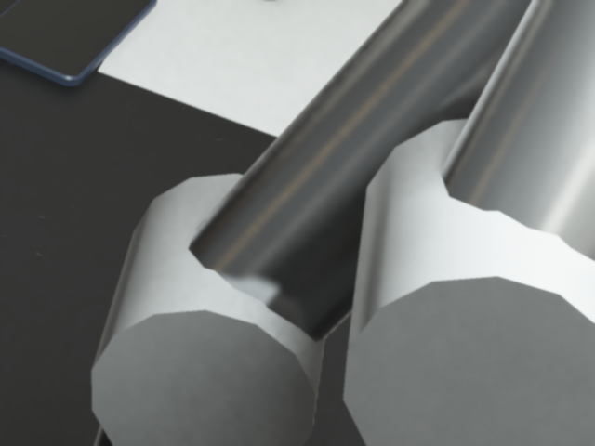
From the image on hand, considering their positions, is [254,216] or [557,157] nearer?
[557,157]

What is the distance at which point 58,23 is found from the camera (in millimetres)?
1225

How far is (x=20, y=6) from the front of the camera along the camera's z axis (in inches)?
48.35

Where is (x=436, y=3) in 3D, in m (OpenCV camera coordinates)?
(0.047, -0.074, 0.625)

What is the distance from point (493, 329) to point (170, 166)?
2.009 feet

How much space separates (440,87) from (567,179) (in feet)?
0.253

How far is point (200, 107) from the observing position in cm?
120.9

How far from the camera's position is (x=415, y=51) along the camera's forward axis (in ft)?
2.064

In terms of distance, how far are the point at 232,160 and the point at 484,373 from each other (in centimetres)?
62.3

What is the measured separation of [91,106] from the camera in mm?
1174

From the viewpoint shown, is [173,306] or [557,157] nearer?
[557,157]

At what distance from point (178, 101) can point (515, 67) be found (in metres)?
0.648

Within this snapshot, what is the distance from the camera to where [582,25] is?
56.3 centimetres

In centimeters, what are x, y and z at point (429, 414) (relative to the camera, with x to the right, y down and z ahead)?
(4.1, 5.9, 57.3)

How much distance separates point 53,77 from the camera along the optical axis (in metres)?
1.179

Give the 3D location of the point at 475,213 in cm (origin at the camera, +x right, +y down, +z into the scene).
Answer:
(5.5, -0.3, 57.1)

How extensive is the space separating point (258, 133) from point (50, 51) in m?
0.144

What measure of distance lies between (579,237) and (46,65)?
0.667 metres

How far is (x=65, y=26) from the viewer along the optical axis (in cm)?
122.5

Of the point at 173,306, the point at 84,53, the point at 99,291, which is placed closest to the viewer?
the point at 173,306

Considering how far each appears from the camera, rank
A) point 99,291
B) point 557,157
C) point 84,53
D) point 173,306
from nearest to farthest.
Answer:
point 557,157 < point 173,306 < point 99,291 < point 84,53

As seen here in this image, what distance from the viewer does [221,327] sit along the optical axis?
2.202 feet

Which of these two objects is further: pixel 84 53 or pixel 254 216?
pixel 84 53
